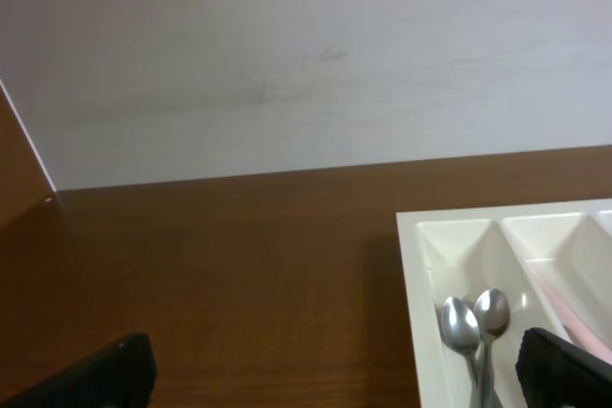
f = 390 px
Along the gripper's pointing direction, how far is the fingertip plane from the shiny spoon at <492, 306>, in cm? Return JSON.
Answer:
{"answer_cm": 16.6}
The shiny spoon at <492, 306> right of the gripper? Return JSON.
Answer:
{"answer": true}
